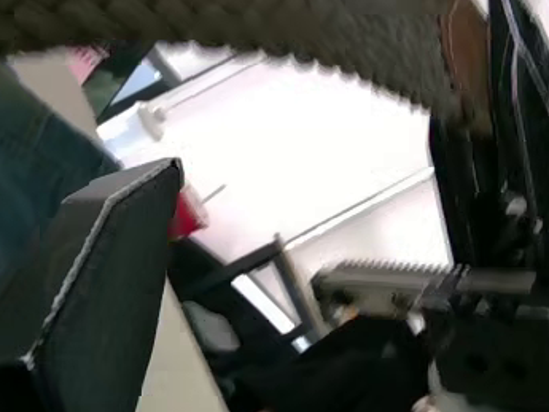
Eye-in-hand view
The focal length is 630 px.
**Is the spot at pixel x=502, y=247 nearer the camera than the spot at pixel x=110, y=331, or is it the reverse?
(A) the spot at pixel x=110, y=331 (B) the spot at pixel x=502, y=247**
A

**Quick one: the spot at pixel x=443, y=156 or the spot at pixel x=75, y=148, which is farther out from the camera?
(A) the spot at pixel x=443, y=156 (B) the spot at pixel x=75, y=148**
B

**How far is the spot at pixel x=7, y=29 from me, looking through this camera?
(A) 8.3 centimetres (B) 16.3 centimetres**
A

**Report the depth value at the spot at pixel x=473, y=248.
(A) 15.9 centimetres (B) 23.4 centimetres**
A

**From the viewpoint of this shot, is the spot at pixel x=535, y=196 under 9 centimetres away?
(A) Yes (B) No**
B

